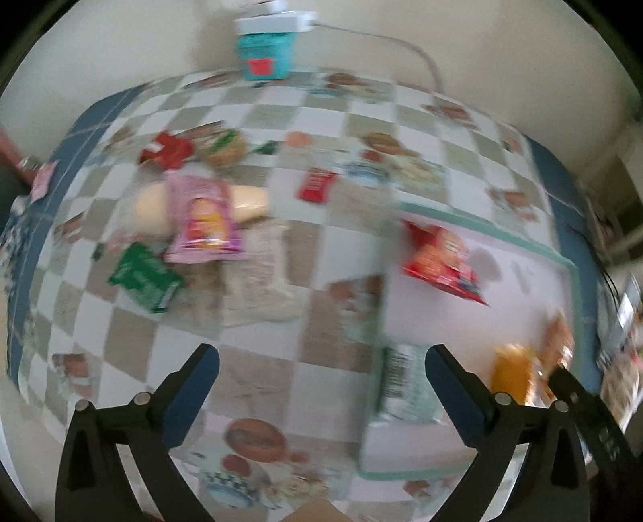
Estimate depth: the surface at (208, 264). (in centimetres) 20.6
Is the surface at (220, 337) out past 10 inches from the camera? no
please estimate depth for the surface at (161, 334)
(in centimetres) 18.4
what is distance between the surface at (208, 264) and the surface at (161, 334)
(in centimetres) 7.8
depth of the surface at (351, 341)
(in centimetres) 19.3
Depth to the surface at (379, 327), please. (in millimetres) 171
